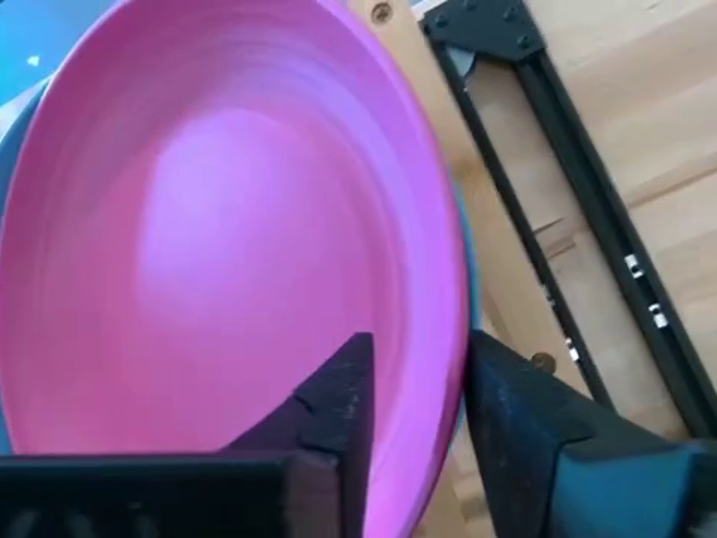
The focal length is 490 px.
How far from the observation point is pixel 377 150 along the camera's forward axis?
0.13 metres

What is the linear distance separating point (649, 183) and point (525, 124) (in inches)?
3.48

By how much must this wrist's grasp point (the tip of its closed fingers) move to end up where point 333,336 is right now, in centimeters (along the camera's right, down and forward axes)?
(-2.1, 0.1, 3.1)

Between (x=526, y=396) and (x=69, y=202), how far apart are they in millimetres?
174

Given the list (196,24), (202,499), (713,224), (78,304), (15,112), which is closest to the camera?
(202,499)

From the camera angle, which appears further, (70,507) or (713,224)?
(713,224)

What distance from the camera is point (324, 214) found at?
14.3cm

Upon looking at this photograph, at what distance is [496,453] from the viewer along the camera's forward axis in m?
0.08

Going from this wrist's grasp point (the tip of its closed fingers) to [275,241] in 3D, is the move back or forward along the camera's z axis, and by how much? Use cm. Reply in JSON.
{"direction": "forward", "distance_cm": 4.2}

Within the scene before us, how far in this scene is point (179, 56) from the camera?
0.524 ft

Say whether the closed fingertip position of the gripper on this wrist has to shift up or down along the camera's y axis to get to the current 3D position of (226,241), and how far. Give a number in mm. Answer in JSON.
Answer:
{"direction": "up", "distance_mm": 28}

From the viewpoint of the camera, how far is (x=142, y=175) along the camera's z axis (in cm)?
17.3

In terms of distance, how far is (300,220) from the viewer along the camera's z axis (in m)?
0.15

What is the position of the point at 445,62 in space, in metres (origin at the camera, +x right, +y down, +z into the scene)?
(0.060, -0.142, 0.330)

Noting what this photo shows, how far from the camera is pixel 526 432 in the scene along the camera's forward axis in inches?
2.75

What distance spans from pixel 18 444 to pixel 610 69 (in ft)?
1.22

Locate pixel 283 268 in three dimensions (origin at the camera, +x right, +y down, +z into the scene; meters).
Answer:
(-0.023, 0.000, 0.149)

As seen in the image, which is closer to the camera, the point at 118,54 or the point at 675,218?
the point at 118,54

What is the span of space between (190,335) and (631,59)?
322 millimetres

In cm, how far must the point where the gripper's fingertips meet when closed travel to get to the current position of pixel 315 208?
5.8

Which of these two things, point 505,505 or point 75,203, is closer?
point 505,505

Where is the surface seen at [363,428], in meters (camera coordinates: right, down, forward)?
(0.001, 0.025, 0.076)

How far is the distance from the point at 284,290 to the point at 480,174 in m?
0.08

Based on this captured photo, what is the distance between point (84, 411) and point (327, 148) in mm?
124

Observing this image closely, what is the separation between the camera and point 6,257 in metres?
0.17

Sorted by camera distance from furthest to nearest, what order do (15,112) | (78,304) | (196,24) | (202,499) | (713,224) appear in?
(713,224)
(15,112)
(78,304)
(196,24)
(202,499)

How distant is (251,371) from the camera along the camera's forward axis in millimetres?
150
